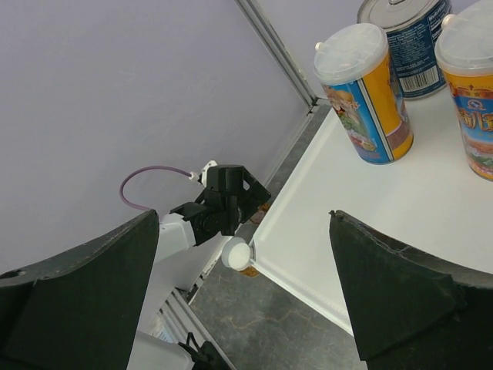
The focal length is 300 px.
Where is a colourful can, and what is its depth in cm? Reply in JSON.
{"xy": [353, 71], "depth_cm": 25.2}
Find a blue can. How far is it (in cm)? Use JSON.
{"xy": [411, 22], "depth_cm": 28.3}
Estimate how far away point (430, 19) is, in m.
0.283
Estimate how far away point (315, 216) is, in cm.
36.4
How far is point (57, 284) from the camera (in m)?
0.073
